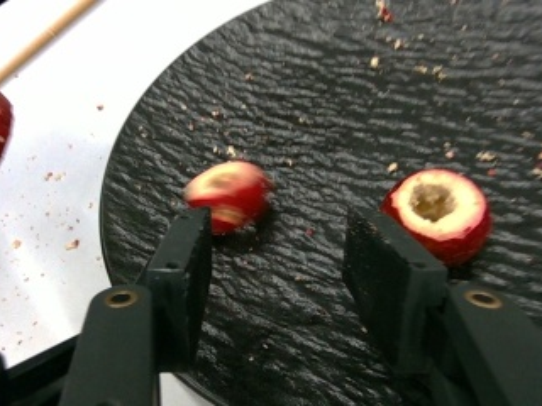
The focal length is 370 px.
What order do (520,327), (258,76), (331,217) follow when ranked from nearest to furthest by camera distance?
(520,327) < (331,217) < (258,76)

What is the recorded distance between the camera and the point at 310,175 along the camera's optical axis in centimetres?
15.2

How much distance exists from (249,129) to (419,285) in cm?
12.1

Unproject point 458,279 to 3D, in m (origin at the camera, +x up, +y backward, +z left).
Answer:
(-0.024, -0.116, -0.057)

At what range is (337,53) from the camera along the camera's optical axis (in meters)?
0.183

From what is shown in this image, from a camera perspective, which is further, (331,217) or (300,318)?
(331,217)

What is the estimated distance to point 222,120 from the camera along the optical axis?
177 mm

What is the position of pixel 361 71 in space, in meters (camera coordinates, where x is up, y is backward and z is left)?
(0.061, -0.174, -0.042)

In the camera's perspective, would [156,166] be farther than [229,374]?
Yes

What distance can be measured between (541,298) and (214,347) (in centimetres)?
9.4

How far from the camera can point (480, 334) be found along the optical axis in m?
0.056

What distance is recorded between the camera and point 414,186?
118 mm

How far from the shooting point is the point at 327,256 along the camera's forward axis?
0.432ft

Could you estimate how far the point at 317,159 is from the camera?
6.14 inches

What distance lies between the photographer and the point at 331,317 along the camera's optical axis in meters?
0.117

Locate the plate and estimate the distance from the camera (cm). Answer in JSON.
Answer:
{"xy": [365, 102], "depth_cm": 16.6}

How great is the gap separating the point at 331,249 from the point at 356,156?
0.141ft
